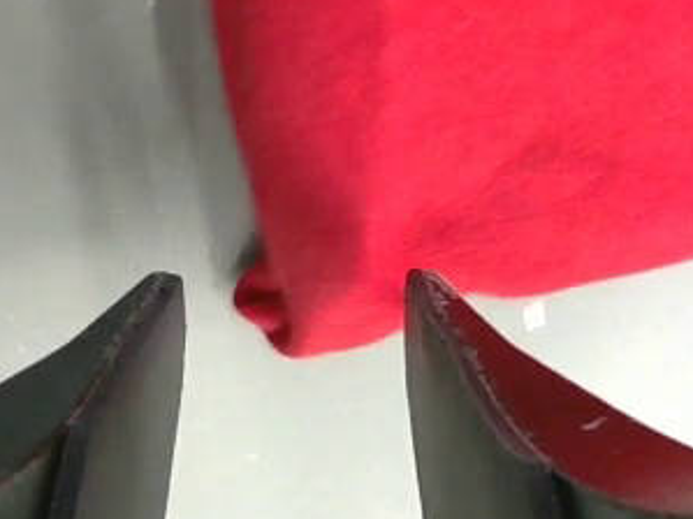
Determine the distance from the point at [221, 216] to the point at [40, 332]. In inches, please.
1.6 inches
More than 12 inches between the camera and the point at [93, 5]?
no
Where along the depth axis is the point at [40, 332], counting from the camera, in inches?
6.5 inches
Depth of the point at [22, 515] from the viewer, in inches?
2.6 inches
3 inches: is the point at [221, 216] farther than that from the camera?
yes
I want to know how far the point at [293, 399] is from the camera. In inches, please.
8.0 inches
